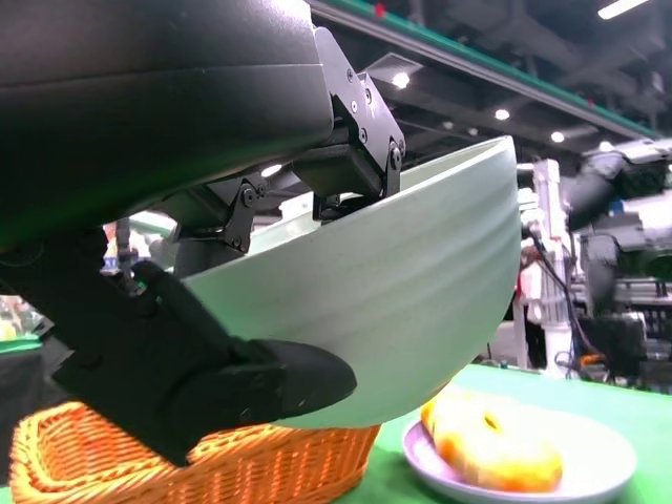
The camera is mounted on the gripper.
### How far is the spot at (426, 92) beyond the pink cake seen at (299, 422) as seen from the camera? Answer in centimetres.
no pink cake in this image

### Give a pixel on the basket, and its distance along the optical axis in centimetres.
(209, 467), 28 cm

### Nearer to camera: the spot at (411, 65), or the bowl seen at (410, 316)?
bowl seen at (410, 316)

